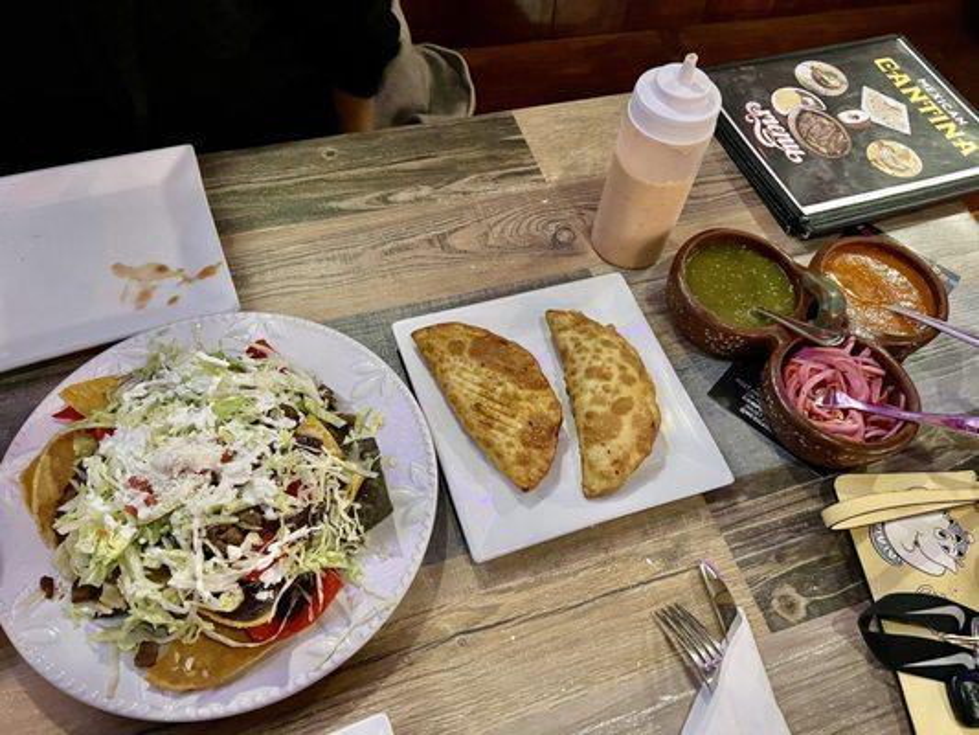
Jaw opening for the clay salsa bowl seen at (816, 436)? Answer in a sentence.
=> It measures about 11.1 centimeters.
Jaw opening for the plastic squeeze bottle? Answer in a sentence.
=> It measures about 6.2 centimeters.
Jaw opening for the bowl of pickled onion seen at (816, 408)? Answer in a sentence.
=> It measures about 11.5 centimeters.
